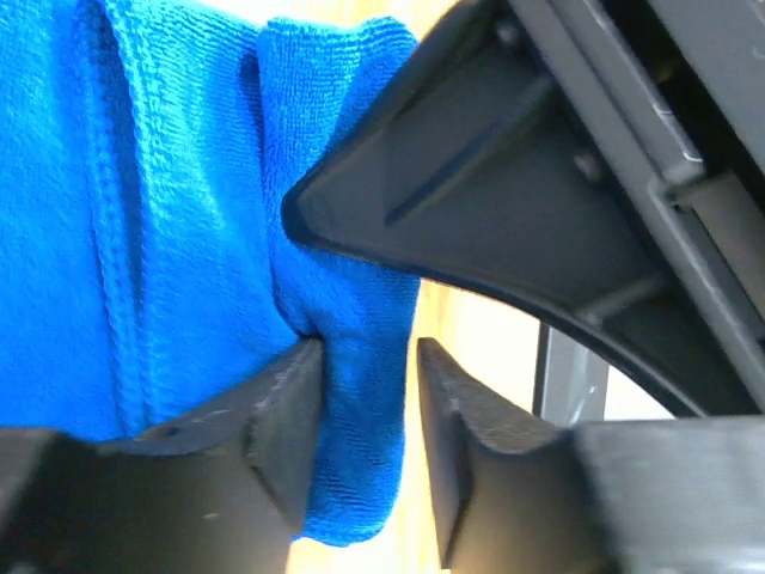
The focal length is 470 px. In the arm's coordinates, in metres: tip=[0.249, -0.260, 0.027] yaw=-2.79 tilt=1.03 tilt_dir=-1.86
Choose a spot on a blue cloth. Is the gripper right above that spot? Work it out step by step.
Blue cloth: at (163, 122)
Going straight down, the gripper lands at: (367, 344)
Gap right in the picture ≈ -0.058 m
Gap up in the picture ≈ 0.061 m
Picture right, in the arm's axes = (cos(yaw), sin(yaw)) = (cos(-2.79), sin(-2.79)) = (-0.939, -0.344)
Picture up, in the arm's axes = (-sin(yaw), cos(yaw)) = (0.344, -0.939)
Move = gap right × picture right + gap up × picture up = -0.058 × (-0.939, -0.344) + 0.061 × (0.344, -0.939) = (0.075, -0.037) m
New position = tip + move = (0.249, -0.260) + (0.075, -0.037) = (0.324, -0.297) m
Length of the move = √(0.075² + (-0.037)²) = 0.084 m
Lined up (within 0.02 m)? 0.084 ≥ 0.02, so no
